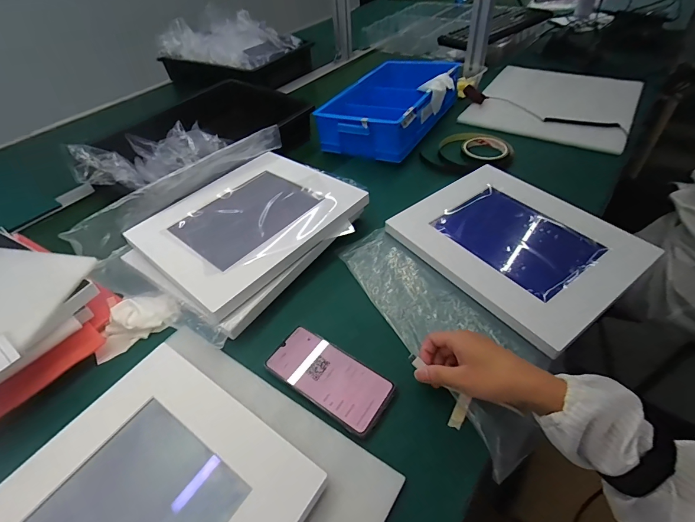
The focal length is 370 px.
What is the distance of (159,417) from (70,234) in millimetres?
316

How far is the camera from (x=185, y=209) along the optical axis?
24.17 inches

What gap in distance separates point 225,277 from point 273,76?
81.5 centimetres

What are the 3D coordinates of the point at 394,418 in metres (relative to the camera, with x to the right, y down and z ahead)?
(0.050, 0.171, 0.402)

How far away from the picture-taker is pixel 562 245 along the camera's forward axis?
538mm

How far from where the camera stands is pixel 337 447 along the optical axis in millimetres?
378

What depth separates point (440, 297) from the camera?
1.691 feet

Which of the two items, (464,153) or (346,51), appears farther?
(346,51)

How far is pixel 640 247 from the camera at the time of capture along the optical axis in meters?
0.53

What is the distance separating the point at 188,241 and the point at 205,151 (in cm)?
21.5

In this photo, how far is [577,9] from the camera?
3.980ft

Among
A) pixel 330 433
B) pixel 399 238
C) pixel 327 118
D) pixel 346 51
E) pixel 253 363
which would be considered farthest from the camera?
pixel 346 51

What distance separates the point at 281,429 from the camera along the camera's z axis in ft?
1.29

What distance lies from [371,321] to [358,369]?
7.4 centimetres

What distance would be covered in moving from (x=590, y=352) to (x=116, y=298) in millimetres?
1178

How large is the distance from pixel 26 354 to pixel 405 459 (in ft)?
1.34

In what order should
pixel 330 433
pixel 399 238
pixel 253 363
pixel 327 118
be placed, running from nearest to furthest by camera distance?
pixel 330 433, pixel 253 363, pixel 399 238, pixel 327 118

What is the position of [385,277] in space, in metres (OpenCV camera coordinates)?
(0.055, 0.024, 0.539)

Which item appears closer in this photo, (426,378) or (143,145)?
(426,378)

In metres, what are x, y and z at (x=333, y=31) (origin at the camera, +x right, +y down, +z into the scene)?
(-0.042, -0.702, 1.136)

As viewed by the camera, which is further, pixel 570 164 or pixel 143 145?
pixel 570 164

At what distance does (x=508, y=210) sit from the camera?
0.61m

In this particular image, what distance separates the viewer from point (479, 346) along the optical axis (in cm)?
37.8
